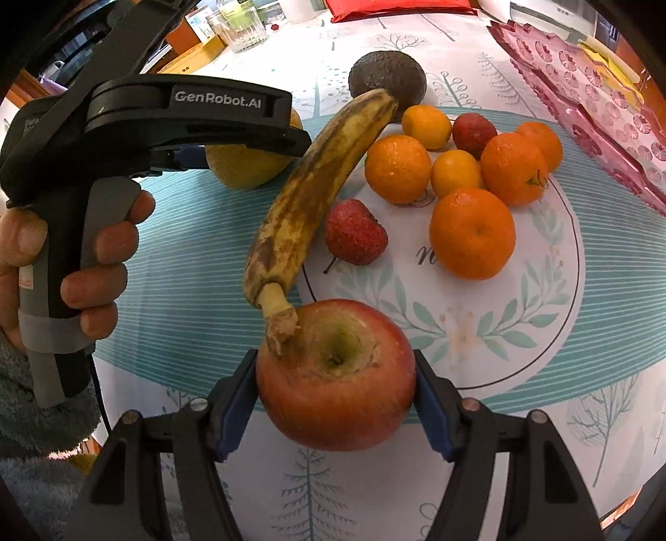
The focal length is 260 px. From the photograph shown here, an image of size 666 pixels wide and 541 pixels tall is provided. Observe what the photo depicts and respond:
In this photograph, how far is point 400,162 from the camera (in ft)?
0.382

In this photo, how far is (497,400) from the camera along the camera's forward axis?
0.107 m

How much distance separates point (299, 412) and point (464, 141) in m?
0.167

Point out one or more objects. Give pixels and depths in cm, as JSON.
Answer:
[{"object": "strawberry", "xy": [354, 237], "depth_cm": 12.3}, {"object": "browned banana", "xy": [316, 186], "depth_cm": 12.1}, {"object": "red apple", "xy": [334, 374], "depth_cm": 8.1}, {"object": "white plate", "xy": [520, 325], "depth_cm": 11.3}, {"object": "dark avocado", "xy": [386, 77], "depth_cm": 11.7}]

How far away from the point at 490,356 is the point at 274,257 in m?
0.123

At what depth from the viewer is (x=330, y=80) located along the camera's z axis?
0.198 m

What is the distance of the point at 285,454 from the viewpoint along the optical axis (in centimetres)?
12.8

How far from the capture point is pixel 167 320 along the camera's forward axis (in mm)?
175

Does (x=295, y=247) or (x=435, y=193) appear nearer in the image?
(x=295, y=247)

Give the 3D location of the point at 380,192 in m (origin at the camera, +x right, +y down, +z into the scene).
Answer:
(0.026, -0.052, 0.131)

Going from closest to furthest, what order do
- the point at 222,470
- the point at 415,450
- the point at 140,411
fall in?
the point at 415,450 < the point at 222,470 < the point at 140,411

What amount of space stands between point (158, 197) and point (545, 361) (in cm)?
36.7

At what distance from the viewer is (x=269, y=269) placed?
111 millimetres

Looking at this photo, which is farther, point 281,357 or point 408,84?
point 408,84

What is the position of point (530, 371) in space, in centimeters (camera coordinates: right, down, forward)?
(11.0, 4.7, 10.5)

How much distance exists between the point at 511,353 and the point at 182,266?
0.240 metres

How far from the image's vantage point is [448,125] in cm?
12.8

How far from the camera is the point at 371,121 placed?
117 mm
